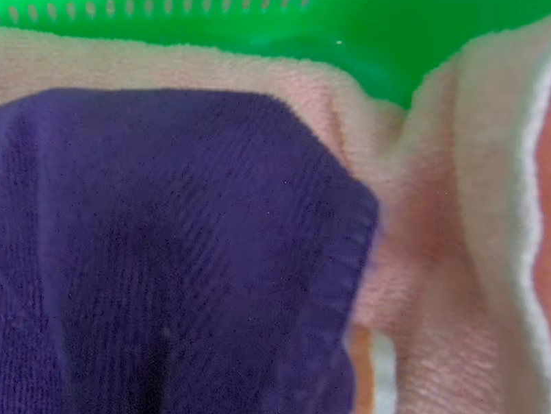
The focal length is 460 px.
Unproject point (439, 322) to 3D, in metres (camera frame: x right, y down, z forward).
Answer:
(0.033, 0.023, 0.117)

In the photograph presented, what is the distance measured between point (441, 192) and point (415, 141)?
1.5cm

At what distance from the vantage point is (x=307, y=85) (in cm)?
16.4

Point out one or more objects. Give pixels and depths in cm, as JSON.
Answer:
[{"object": "plain pink terry towel", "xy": [451, 332], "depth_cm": 11.5}]

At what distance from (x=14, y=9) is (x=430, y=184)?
13.8cm

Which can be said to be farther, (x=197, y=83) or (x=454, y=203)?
(x=197, y=83)

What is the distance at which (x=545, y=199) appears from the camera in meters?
0.104

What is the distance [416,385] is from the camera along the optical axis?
11.3 centimetres

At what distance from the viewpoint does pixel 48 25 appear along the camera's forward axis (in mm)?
149

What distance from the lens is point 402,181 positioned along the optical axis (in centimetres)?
13.0

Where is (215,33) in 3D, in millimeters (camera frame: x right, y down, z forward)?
(-23, -61, 171)

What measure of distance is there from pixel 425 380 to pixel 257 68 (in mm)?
101

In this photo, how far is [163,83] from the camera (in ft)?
0.505

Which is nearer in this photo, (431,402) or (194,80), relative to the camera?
(431,402)

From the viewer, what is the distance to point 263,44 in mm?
181

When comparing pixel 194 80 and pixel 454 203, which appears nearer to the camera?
pixel 454 203

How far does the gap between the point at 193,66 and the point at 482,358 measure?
111mm

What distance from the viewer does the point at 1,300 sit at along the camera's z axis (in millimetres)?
101
